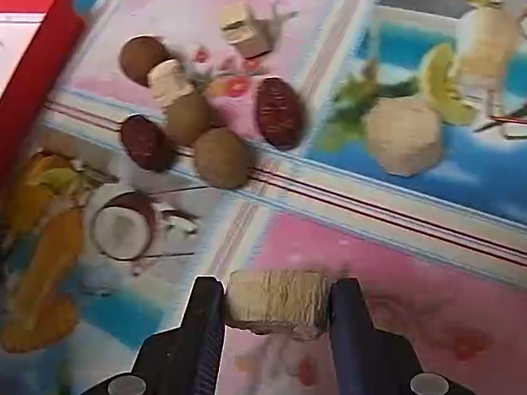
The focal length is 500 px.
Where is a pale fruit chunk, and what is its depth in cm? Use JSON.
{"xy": [405, 130], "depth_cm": 16.3}
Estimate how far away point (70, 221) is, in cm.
20.7
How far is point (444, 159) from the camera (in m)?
0.17
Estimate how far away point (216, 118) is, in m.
0.20
